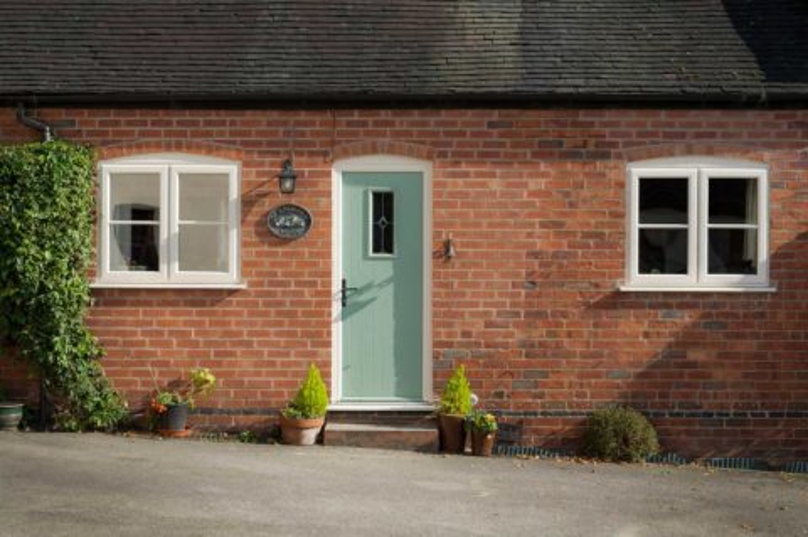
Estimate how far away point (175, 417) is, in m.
10.492
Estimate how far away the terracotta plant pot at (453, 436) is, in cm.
1039.1
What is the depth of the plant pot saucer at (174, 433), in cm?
1050.0
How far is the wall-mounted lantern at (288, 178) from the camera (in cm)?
1076.6
